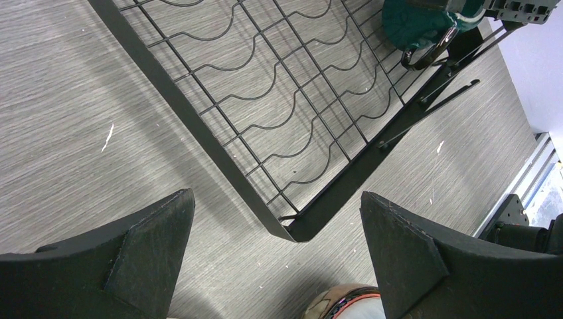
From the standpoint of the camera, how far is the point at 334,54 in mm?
338

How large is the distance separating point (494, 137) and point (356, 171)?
1.240 ft

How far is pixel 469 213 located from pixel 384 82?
0.273 metres

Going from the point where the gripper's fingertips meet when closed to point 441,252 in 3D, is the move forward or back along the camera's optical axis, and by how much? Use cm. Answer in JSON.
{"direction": "back", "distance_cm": 7.6}

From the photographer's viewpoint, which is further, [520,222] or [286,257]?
[520,222]

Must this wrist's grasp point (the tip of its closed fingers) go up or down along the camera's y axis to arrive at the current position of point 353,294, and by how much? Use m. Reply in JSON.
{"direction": "down", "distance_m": 0.106}

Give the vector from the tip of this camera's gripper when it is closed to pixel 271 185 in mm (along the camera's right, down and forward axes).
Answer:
(-7, 8, 144)

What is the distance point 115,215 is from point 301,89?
21.7 cm

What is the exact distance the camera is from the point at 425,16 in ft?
1.062

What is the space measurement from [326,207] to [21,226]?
24.9 centimetres

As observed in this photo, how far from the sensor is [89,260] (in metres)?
0.068

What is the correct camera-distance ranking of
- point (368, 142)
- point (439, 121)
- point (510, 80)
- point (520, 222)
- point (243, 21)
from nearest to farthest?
point (243, 21) < point (368, 142) < point (439, 121) < point (520, 222) < point (510, 80)

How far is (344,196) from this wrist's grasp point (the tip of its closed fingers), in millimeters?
146

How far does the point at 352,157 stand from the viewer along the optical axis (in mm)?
336

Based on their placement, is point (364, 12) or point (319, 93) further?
point (364, 12)

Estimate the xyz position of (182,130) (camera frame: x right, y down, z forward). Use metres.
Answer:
(-0.095, -0.028, 0.273)

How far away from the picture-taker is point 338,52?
341mm

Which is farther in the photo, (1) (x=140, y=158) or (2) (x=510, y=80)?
(2) (x=510, y=80)

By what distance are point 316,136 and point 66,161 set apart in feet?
0.762

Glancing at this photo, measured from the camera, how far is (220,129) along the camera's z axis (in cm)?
26.8

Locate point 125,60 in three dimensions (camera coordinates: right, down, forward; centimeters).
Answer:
(-14.1, -9.0, 25.7)

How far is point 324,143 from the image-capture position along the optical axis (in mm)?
322

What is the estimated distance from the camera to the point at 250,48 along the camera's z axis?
11.46 inches

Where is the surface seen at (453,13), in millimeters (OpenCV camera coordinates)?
(178, -152, 294)

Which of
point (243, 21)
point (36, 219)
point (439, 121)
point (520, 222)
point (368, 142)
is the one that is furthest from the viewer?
point (520, 222)

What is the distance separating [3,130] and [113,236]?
212 millimetres

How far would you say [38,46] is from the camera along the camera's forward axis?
22.9 centimetres
